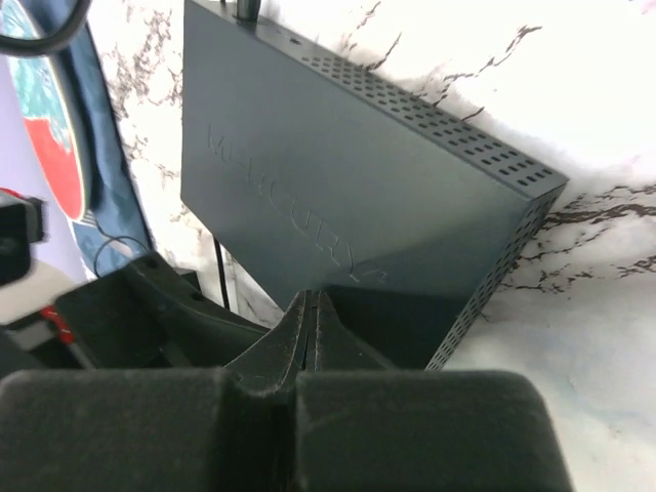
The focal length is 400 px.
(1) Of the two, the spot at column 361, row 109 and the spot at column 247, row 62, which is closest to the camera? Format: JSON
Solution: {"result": "spot at column 361, row 109"}
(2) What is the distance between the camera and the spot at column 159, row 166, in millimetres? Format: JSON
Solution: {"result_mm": 295}
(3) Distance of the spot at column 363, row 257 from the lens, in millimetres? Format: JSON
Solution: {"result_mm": 128}
